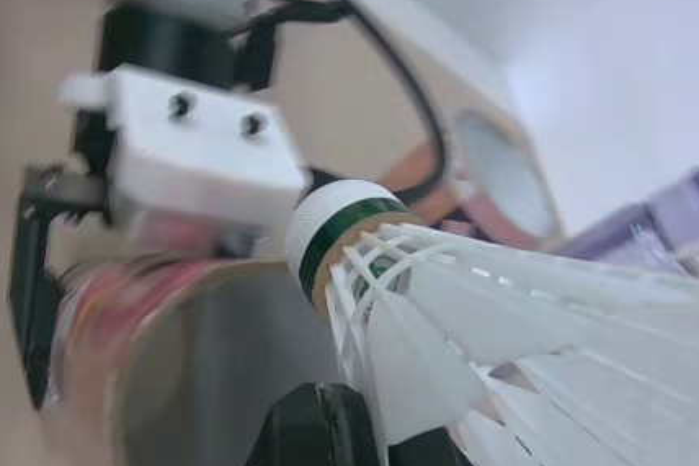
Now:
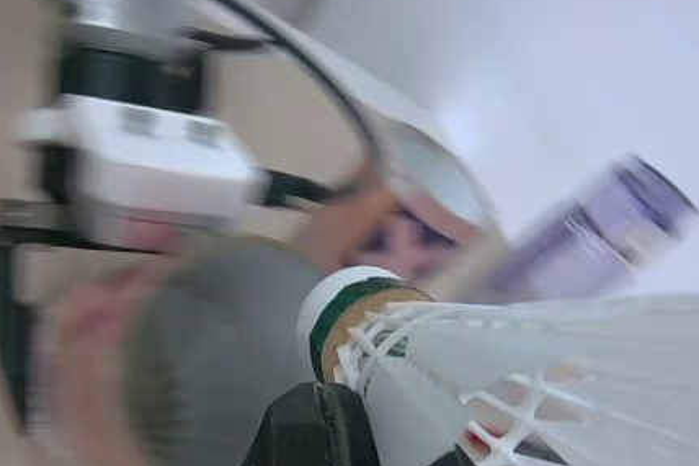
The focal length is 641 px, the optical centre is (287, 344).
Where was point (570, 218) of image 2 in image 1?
[636, 221]
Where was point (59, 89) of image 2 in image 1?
[106, 53]
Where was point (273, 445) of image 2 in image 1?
on the gripper
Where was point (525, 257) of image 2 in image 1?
[577, 250]
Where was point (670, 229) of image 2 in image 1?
out of view
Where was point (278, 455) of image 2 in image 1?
on the gripper
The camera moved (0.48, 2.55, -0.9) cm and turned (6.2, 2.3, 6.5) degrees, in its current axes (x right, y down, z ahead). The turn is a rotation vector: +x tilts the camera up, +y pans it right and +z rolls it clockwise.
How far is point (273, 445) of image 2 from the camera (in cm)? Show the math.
In image 1: it moves with the camera, so can't triangulate
Estimated depth: about 7.0 cm
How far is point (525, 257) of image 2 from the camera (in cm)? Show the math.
In image 1: (577, 250)
Lens distortion: small
Corrected for the turn = (577, 250) rotated by (-6.2, -2.3, -6.5) degrees = (535, 291)
Parallax in y = 291 - 257 = 34 px
Pixels from centre = 291 - 344 = -53 px
Depth = (focal length * move down - pixels from centre * move ahead) / parallax = (641 * 2.55 - (-53) * (-0.9)) / 34 = (1634.55 - 47.7) / 34 = 1586.85 / 34 = 46.7 cm
